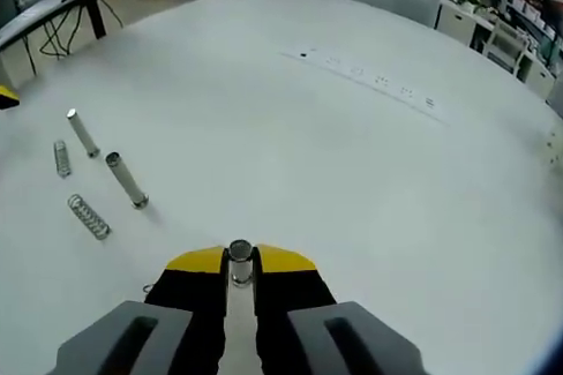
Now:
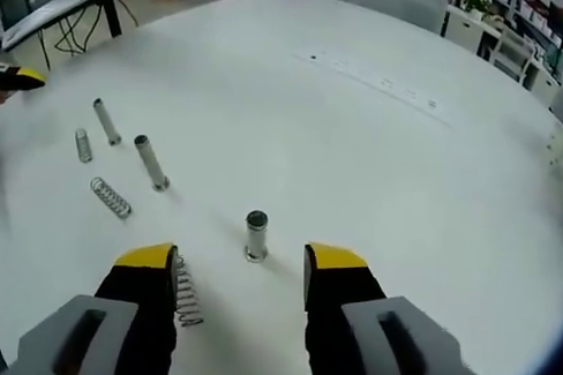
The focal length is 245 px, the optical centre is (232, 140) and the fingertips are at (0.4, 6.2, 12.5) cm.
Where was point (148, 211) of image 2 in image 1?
[127, 231]
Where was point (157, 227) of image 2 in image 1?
[137, 249]
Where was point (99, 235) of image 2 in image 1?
[79, 256]
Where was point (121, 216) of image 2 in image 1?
[99, 237]
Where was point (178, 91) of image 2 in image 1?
[159, 96]
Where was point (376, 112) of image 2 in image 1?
[371, 113]
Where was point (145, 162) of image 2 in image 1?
[121, 181]
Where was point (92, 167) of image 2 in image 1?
[71, 182]
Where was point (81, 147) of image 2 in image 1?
[59, 159]
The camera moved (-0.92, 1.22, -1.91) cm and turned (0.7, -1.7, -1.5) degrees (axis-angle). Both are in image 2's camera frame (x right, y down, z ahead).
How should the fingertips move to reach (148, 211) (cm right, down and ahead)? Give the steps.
Match in image 1: (127, 231)
Lens distortion: too large to triangulate
Estimated depth ≈ 19.7 cm
Right of the camera ≈ -7.3 cm
Down from the camera ≈ 6.1 cm
From the fingertips = (right, down, depth) - fingertips = (-7.3, 6.1, 19.7) - (0.4, 6.2, 12.5) = (-7.7, -0.1, 7.2) cm
Is that point where the fingertips would close? no
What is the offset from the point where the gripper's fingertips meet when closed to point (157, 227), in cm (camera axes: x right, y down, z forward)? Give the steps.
Match in image 1: (137, 249)
Lens distortion: too large to triangulate
Estimated depth ≈ 18.5 cm
Right of the camera ≈ -6.1 cm
Down from the camera ≈ 7.1 cm
From the fingertips = (right, down, depth) - fingertips = (-6.1, 7.1, 18.5) - (0.4, 6.2, 12.5) = (-6.5, 0.9, 6.0) cm
Is that point where the fingertips would close? no
